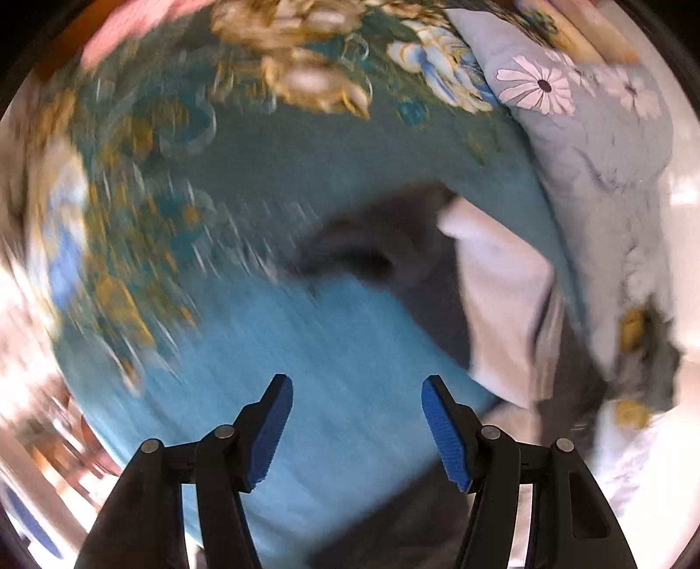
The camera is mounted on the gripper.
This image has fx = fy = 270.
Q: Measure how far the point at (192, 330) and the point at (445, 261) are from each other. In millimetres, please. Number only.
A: 217
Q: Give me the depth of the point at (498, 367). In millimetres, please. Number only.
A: 242
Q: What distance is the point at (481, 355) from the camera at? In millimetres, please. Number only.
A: 236
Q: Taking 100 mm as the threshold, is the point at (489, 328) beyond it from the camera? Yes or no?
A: Yes
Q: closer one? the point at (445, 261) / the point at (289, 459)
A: point at (289, 459)
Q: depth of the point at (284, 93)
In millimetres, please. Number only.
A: 202
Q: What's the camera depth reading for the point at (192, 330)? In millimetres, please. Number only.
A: 179
